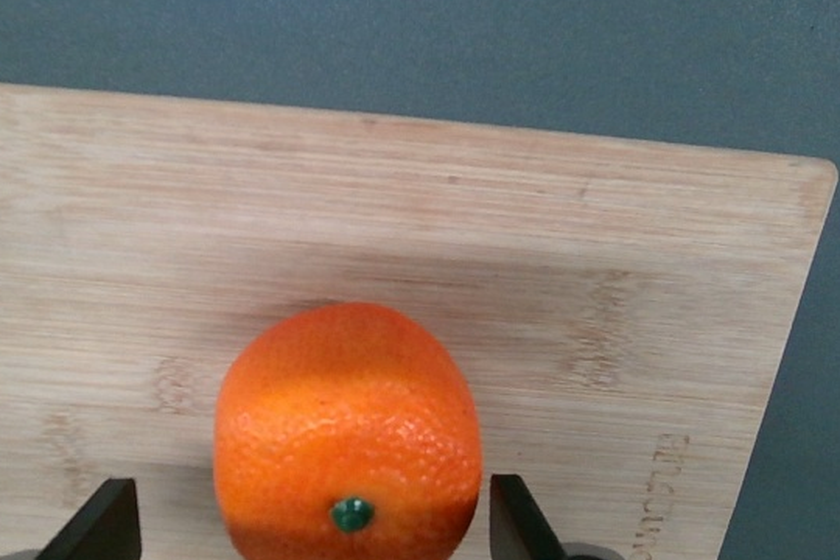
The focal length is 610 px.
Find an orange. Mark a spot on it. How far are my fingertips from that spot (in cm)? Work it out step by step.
Where the fingertips would meet: at (316, 516), depth ≈ 16.4 cm
Orange: at (347, 444), depth ≈ 12.2 cm
Forward = object depth - fingertip depth = 12.2 - 16.4 = -4.2 cm
Right of the fingertips ≈ 0.9 cm
Down from the fingertips ≈ -3.1 cm
Distance = √(forward² + right² + down²) = √((-4.2)² + 0.9² + (-3.1)²) = 5.3 cm
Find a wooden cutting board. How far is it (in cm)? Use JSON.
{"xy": [72, 257], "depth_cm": 17.0}
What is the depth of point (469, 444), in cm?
13.3
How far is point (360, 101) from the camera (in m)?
0.169
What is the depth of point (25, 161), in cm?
16.2
